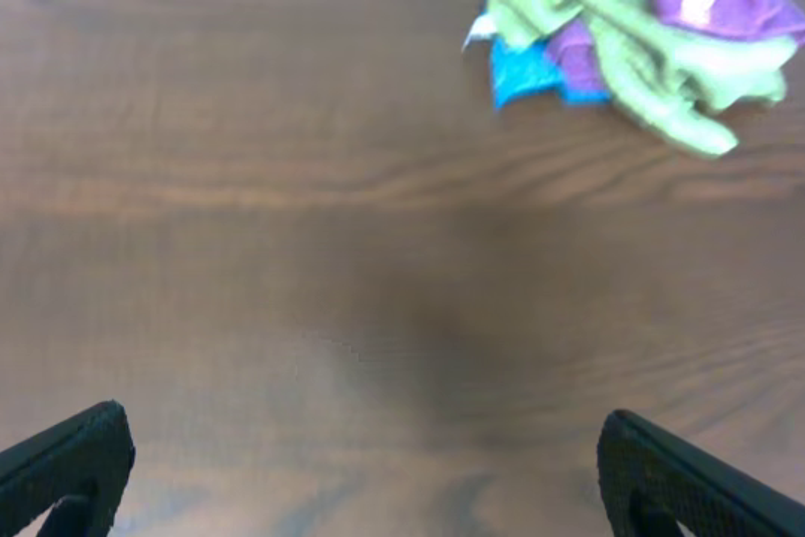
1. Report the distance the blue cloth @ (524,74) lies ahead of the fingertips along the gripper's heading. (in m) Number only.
0.339
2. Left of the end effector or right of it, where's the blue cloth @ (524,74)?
right
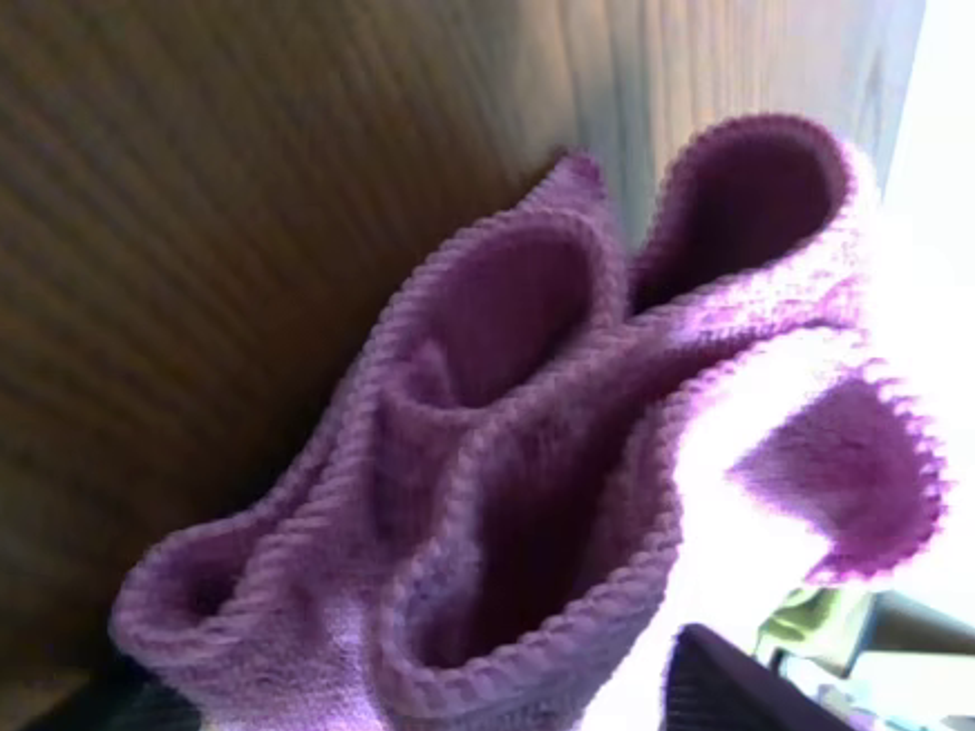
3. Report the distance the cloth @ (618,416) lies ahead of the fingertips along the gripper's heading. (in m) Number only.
0.010
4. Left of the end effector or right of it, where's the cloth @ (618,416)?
right
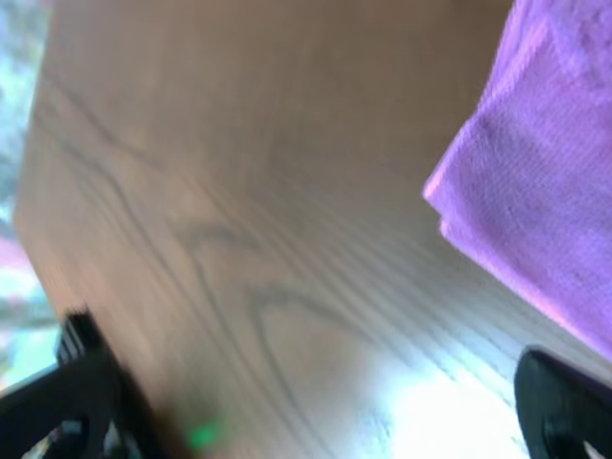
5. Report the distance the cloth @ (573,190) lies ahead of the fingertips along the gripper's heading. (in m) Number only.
0.048
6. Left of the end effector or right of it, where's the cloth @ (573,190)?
right
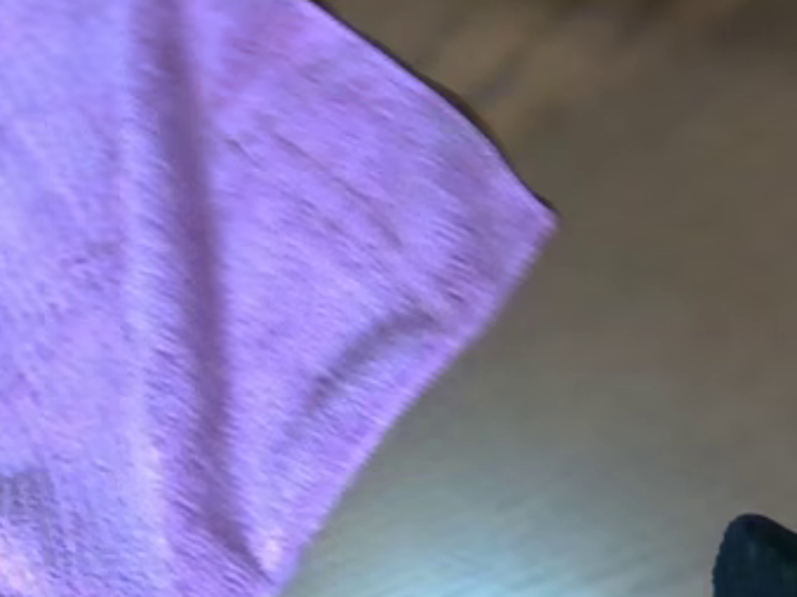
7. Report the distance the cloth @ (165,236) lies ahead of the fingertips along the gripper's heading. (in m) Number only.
0.198
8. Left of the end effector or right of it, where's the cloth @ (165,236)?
left
